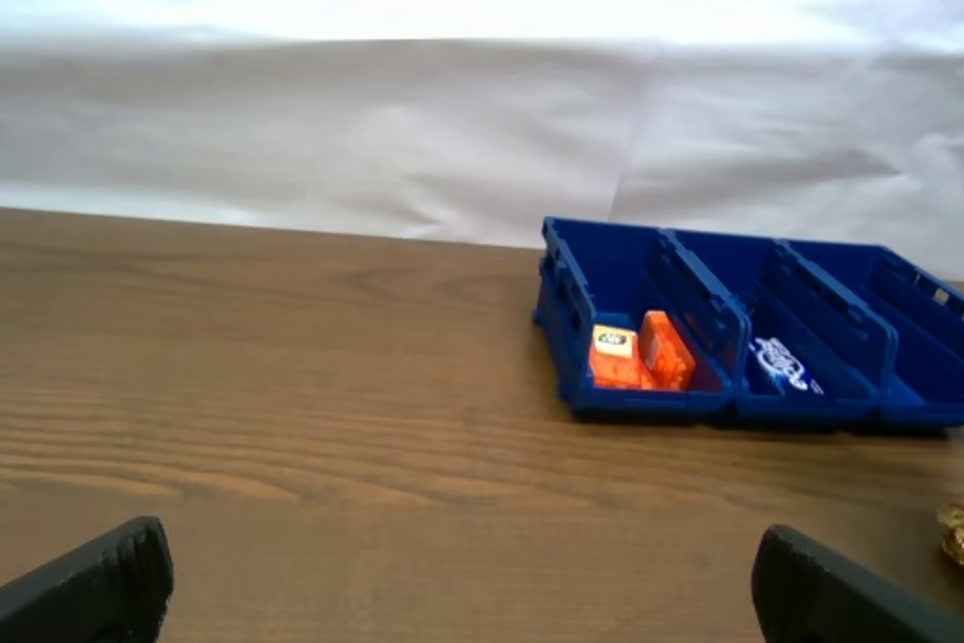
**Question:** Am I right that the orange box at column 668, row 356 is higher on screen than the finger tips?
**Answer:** Yes.

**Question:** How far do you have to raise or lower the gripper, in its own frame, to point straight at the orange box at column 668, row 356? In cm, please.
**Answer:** You'd move 11.2 cm down.

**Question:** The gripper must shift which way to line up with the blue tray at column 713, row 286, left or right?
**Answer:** Right, I think.

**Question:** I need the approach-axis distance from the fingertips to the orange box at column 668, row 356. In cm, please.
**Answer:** Around 28.3 cm to go.

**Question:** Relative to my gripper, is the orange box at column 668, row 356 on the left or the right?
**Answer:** Right, judging by the image.

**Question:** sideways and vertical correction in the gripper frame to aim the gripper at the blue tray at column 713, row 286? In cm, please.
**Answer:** You'd move 15.4 cm right and 7.4 cm down.

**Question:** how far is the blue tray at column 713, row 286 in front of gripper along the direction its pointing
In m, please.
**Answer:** The blue tray at column 713, row 286 is 0.311 m ahead.

